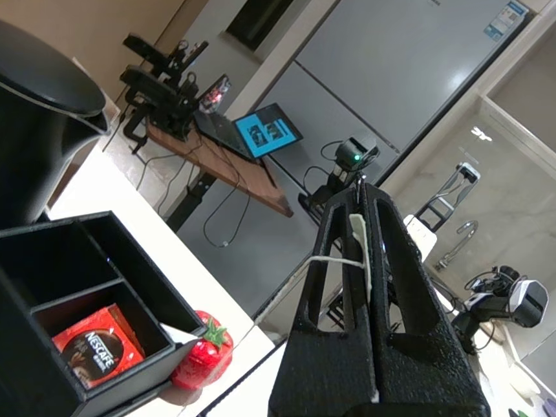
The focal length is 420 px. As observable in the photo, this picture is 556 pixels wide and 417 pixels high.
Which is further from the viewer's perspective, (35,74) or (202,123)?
(202,123)

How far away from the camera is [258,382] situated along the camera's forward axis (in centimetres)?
27.2

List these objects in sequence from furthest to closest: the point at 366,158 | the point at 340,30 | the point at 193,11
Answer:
the point at 193,11 > the point at 340,30 > the point at 366,158

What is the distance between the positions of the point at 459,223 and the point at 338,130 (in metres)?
0.788

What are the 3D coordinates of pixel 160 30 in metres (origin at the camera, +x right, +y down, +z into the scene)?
(-0.941, -1.445, 3.540)

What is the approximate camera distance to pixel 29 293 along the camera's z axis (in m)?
0.417

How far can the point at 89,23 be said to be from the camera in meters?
3.123

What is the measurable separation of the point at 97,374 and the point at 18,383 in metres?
0.053

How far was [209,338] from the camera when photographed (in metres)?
0.436

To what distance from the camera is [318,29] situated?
1842 mm

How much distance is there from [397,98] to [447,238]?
0.781 m

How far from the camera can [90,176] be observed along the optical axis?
67.8 cm

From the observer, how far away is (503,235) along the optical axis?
1883 mm

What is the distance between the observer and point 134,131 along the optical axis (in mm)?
1336

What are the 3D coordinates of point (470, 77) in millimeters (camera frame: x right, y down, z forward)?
(734, -496, 1518)

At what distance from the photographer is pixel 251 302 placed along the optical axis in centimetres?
184.3

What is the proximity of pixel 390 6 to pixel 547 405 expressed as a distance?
159.7 centimetres

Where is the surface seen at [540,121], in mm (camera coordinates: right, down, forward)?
(1257, -416, 1867)

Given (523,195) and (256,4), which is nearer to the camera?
(523,195)

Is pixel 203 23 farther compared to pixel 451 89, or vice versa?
pixel 203 23

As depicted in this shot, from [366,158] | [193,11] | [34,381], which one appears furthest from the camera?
[193,11]

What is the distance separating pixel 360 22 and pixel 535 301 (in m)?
1.287

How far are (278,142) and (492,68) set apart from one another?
893 millimetres
